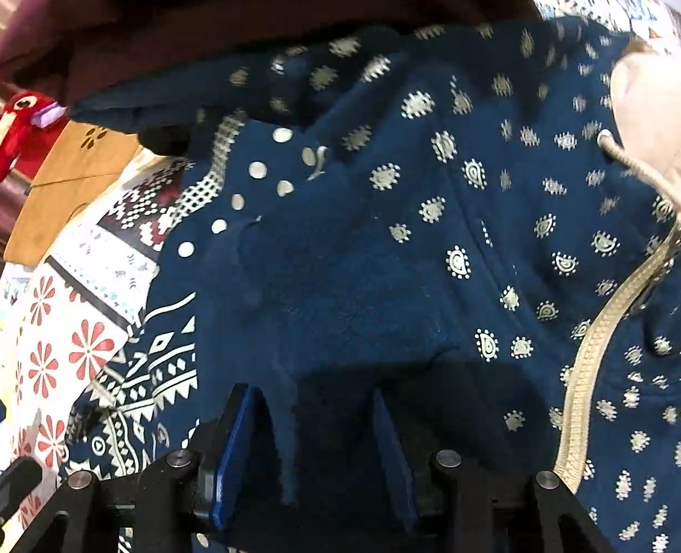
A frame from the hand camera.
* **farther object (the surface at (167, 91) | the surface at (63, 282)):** surface at (63, 282)
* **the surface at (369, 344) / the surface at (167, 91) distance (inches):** 6
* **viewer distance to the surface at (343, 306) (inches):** 5
